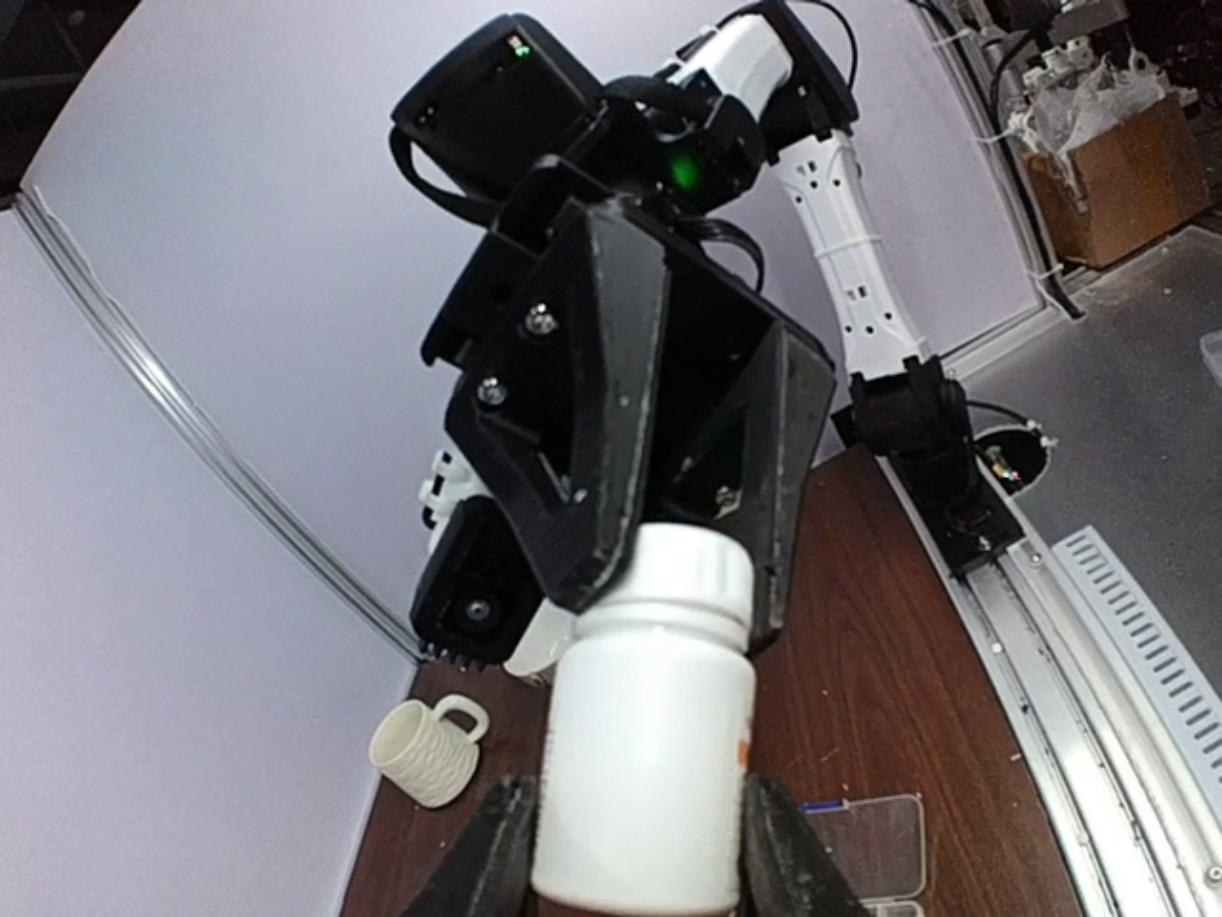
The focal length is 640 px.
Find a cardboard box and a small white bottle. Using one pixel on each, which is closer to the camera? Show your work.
Cardboard box: pixel (1142, 186), depth: about 54.1 cm
Small white bottle: pixel (655, 677), depth: about 8.9 cm
Depths: 8.9 < 54.1
Answer: small white bottle
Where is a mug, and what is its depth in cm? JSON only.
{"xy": [422, 753], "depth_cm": 60.1}
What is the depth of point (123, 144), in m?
0.571
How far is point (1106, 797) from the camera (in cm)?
27.2
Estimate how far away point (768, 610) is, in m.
0.115
